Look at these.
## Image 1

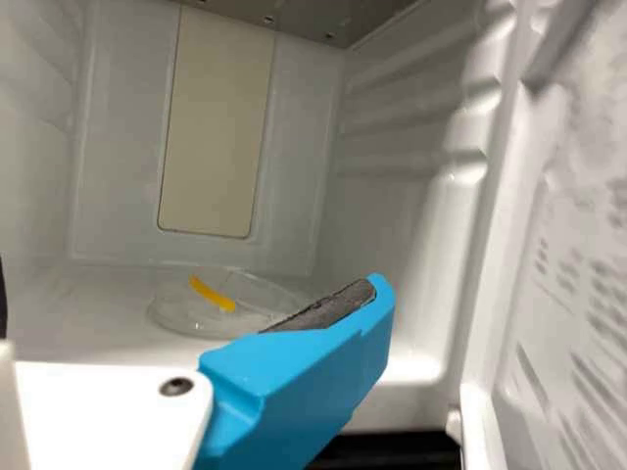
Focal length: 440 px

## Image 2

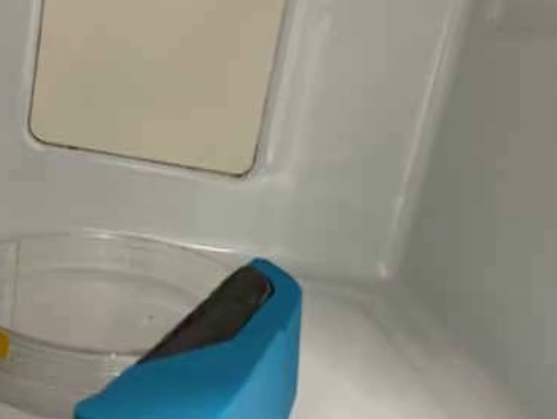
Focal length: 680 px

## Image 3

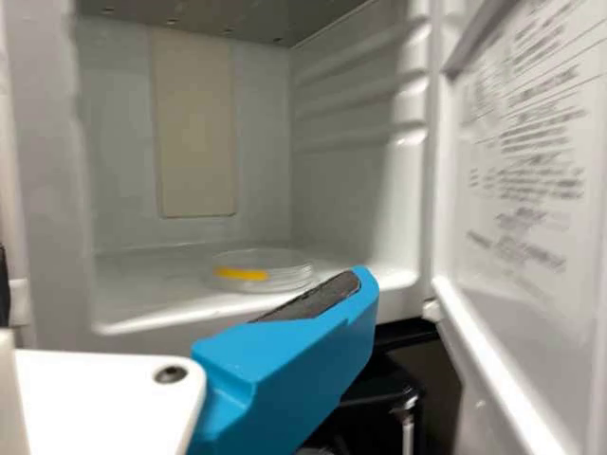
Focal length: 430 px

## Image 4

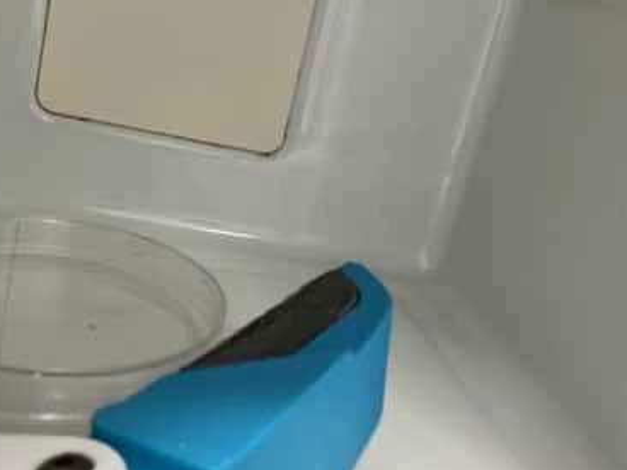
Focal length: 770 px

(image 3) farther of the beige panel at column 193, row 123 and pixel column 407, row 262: The beige panel at column 193, row 123
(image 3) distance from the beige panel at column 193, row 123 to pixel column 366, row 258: 26.8 cm
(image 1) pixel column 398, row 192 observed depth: 35.3 cm
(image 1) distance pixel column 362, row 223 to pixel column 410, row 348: 13.8 cm
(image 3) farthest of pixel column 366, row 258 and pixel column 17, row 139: Pixel column 366, row 258
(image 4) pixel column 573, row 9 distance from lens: 26.7 cm
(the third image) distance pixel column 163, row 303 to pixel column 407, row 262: 21.8 cm
